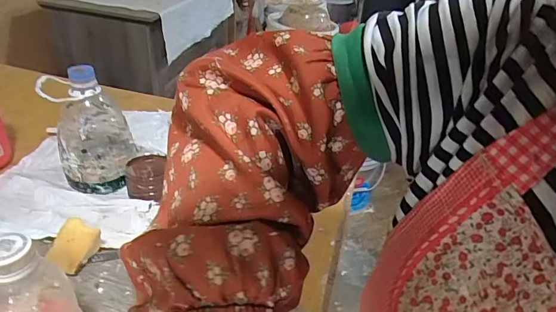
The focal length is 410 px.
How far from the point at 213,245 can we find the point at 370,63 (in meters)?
0.125

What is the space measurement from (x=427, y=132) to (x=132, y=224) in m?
0.406

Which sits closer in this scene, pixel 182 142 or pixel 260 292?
pixel 260 292

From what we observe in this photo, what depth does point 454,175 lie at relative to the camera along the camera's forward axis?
22.2 centimetres

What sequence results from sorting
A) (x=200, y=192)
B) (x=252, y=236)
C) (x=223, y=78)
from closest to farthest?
(x=252, y=236), (x=200, y=192), (x=223, y=78)

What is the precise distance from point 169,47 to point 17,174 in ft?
3.548

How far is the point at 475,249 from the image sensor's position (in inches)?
8.01

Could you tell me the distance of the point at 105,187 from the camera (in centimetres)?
57.4

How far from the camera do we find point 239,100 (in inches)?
8.72

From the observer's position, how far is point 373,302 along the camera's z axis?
0.838ft

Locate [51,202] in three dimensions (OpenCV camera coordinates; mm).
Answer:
(-304, 63, 545)

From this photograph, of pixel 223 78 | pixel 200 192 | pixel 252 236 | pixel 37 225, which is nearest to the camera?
pixel 252 236

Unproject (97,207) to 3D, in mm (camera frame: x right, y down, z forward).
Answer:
(-238, 68, 536)

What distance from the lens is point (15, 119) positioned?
31.81 inches

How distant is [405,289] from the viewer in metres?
0.229

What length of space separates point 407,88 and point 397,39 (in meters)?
0.027

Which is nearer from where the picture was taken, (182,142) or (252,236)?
(252,236)

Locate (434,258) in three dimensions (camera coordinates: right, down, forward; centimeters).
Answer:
(8.4, 5.6, 22.0)

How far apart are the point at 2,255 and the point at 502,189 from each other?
29.1 centimetres

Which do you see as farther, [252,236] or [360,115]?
[360,115]

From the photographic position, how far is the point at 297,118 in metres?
0.229

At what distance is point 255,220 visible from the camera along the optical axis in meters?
0.199

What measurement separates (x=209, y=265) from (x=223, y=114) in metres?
0.084
